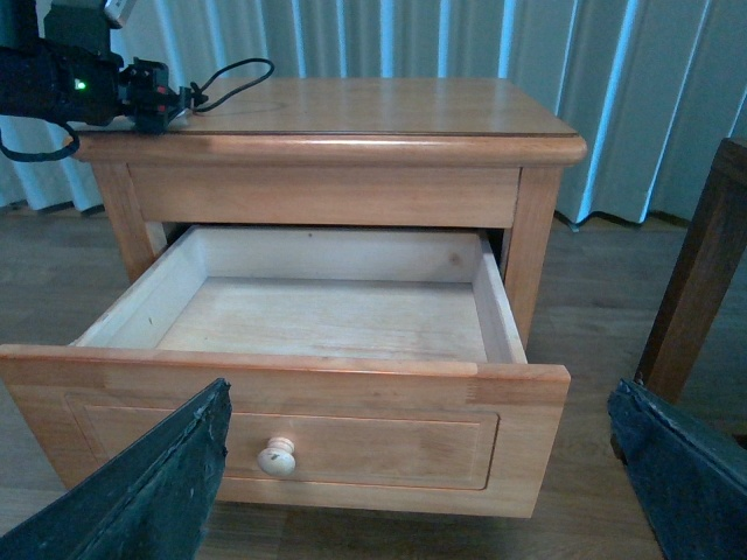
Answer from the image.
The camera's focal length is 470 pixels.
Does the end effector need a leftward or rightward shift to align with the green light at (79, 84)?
To bring the tool in line with the green light at (79, 84), nudge it left.
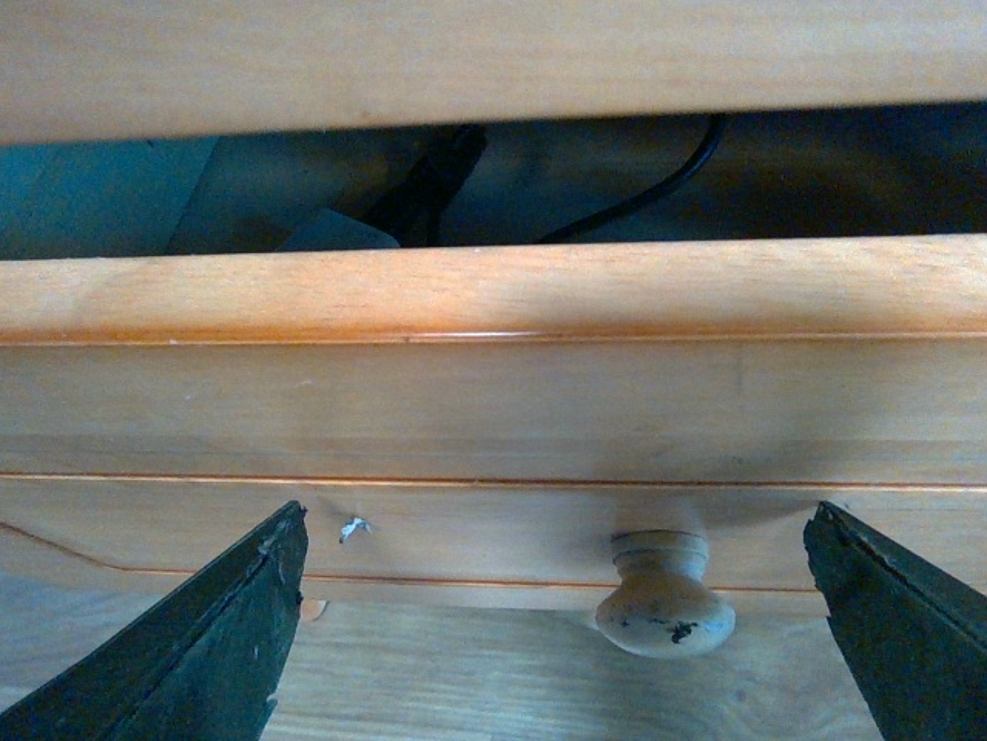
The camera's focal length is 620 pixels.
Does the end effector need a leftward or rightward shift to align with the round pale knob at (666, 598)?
To bring the tool in line with the round pale knob at (666, 598), nudge it right.
